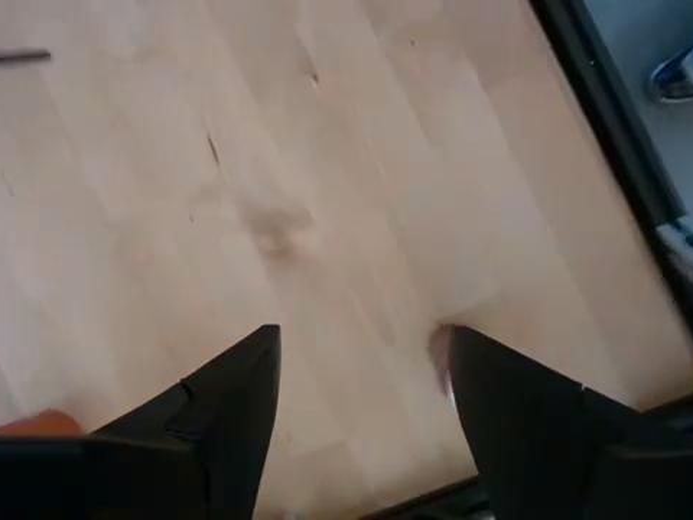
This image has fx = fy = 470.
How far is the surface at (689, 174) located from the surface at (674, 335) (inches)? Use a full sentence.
Measured point to point, the surface at (689, 174) and the surface at (674, 335) are 38.9 inches apart.
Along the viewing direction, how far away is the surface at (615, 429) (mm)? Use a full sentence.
The camera is separated from the surface at (615, 429) by 63 millimetres.
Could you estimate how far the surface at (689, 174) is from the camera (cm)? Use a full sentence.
The camera is separated from the surface at (689, 174) by 108.9 centimetres.
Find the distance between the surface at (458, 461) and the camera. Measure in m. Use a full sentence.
The estimated depth of the surface at (458, 461) from the camera is 0.326 metres.
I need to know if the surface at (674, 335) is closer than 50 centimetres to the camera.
yes
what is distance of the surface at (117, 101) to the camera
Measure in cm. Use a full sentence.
The surface at (117, 101) appears at a camera distance of 34.0 centimetres.
